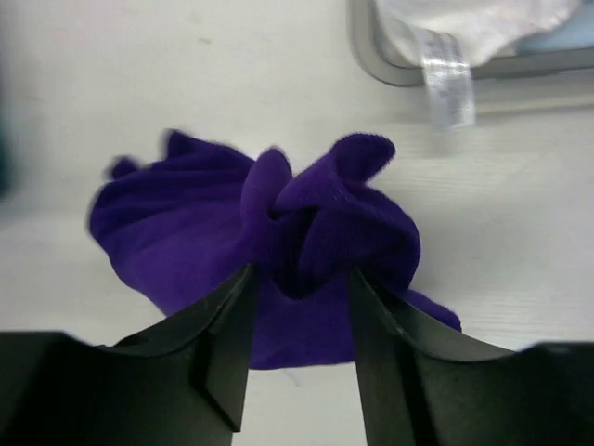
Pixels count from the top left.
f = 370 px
Prompt: How much reach is still needed along the approach axis to get level with the purple towel seen at <320, 218>? Answer in metres.
Response: The purple towel seen at <320, 218>: 0.010 m.

Prompt: How far left/right must the TCP travel to sit in line with the purple towel seen at <320, 218>? Answer in metres.
Response: It comes to 0.008 m to the right.

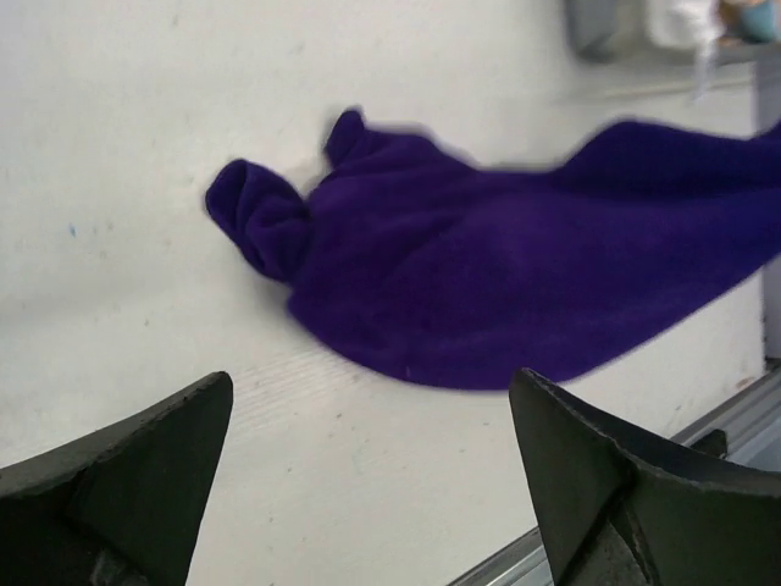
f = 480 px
Prompt: How much reach is still needed along the approach axis to get level with the purple towel seen at <488, 281>? Answer in metres.
Response: The purple towel seen at <488, 281>: 0.148 m.

Prompt: How far left/right must the TCP travel to sit in line with the purple towel seen at <488, 281>? Answer in metres.
Response: It comes to 0.072 m to the right.

